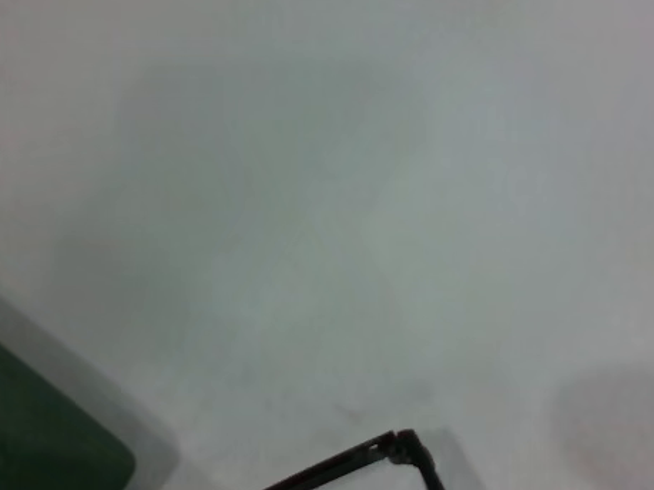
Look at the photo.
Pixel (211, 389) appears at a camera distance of 0.27 m.
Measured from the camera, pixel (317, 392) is 0.27 m away.
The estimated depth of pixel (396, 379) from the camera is 0.26 m.
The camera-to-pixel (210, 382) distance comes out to 0.27 m.
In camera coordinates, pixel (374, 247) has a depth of 0.28 m.
